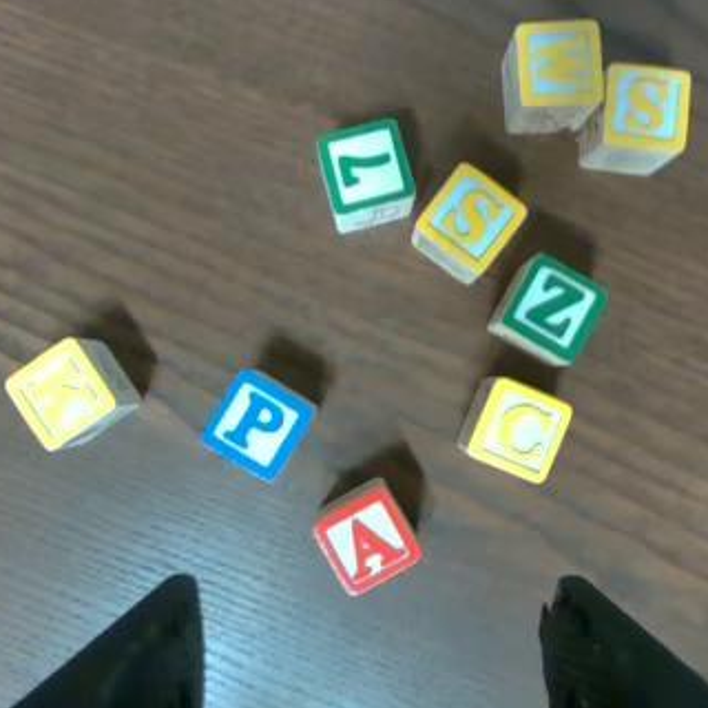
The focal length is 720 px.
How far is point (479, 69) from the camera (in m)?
0.29
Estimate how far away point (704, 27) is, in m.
0.29
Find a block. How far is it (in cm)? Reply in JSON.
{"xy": [372, 538], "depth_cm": 25.2}
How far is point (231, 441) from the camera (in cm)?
25.3
